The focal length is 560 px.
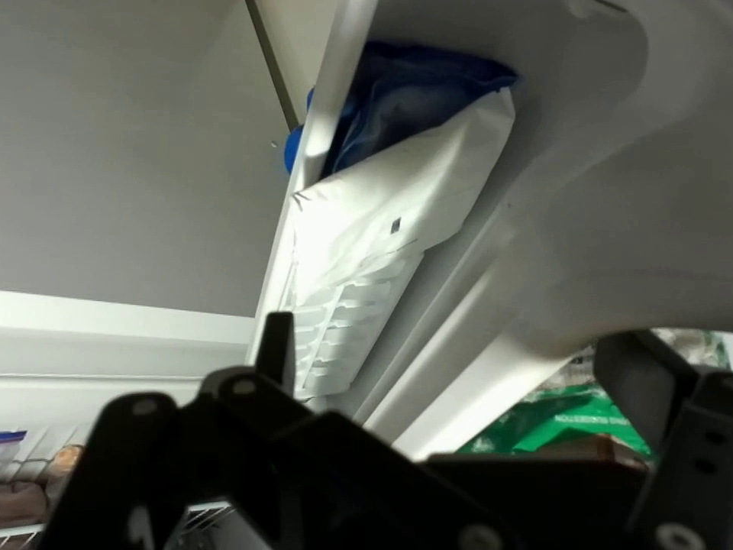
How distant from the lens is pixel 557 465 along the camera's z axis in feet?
0.315

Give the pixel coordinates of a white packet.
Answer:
[402, 206]

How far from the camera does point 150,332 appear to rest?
0.675 metres

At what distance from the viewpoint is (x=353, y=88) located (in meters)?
0.302

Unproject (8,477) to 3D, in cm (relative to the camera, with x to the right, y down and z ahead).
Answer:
(-49.2, 27.9, 75.0)

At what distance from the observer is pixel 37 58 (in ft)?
2.454

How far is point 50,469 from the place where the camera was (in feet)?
2.467

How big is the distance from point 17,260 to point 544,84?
20.49 inches

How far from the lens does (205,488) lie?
0.113 meters

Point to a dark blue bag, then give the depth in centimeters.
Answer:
(424, 100), 31.2 centimeters

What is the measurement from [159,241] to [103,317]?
4.75 inches

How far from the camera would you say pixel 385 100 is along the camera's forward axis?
30.3 cm

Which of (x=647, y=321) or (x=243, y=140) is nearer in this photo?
(x=647, y=321)

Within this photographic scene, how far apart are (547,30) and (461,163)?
0.296 feet

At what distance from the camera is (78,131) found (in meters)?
0.715

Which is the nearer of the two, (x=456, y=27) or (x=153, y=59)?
(x=456, y=27)

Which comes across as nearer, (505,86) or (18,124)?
(505,86)

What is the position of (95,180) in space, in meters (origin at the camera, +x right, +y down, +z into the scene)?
(-0.337, -0.117, 0.682)
